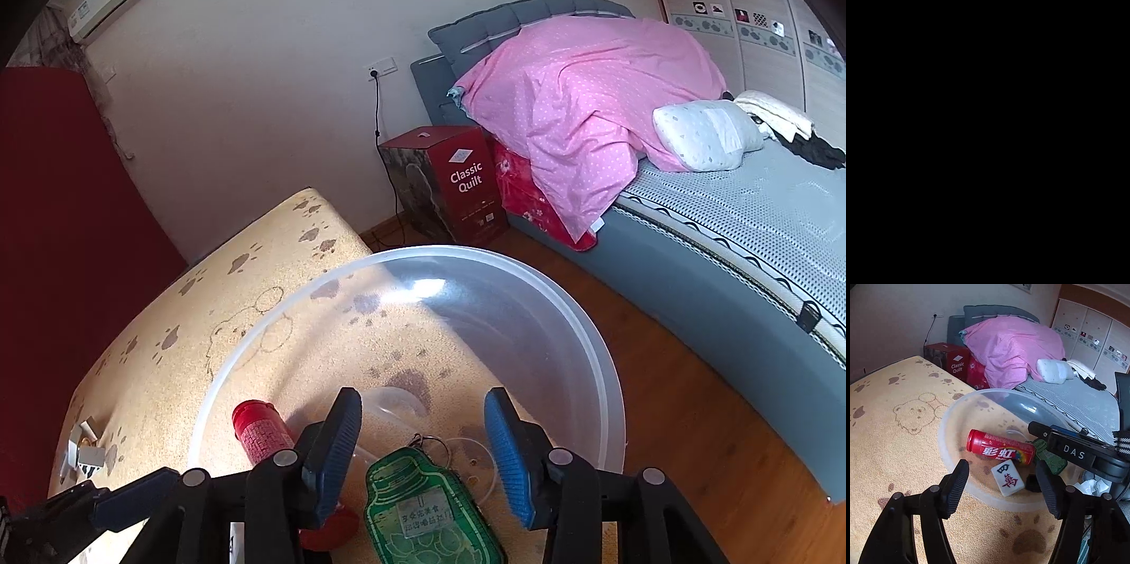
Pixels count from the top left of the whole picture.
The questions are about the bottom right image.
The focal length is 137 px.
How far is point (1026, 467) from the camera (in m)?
0.195
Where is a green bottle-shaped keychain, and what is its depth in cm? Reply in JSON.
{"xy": [1052, 460], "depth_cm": 19.0}
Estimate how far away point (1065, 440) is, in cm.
11.1
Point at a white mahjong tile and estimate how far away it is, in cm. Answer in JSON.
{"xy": [1009, 478], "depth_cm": 15.9}
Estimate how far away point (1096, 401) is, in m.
1.228
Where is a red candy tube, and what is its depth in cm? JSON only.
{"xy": [1000, 448], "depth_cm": 17.5}
